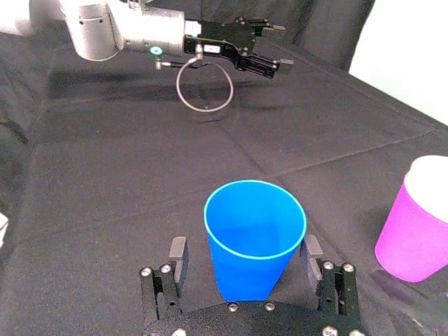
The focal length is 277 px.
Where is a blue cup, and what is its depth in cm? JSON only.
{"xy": [256, 239], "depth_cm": 22.2}
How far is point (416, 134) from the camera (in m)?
0.42
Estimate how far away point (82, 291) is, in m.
0.21
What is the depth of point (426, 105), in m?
0.72
